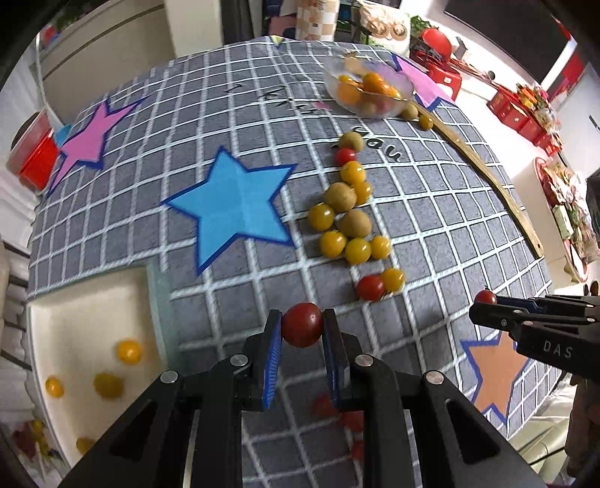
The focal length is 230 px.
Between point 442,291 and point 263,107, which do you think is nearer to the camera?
point 442,291

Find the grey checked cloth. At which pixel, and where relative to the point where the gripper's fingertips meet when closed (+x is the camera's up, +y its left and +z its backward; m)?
(224, 112), offset (0.216, 0.098, -0.110)

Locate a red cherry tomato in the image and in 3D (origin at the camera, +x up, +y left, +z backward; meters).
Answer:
[302, 324], at (-0.034, 0.000, -0.110)

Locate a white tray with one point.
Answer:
(82, 322)

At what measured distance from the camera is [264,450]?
0.443 ft

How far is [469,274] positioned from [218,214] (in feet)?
0.850

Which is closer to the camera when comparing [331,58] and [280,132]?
[280,132]

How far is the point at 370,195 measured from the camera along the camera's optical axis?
21.4 centimetres

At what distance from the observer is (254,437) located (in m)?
0.139

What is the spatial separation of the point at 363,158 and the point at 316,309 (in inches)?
7.34

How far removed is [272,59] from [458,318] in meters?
0.474

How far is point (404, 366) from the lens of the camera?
0.544ft

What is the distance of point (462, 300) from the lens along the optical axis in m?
0.189

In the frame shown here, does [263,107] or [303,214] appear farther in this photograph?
[263,107]

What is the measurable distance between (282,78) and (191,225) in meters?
0.265

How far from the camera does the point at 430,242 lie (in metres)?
0.204

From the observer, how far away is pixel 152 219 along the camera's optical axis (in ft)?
0.619

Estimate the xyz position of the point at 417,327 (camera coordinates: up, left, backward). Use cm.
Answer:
(-6.2, -10.1, -17.7)

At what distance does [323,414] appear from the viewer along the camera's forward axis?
15.0 cm

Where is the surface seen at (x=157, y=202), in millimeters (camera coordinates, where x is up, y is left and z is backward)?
(54, 145, -195)
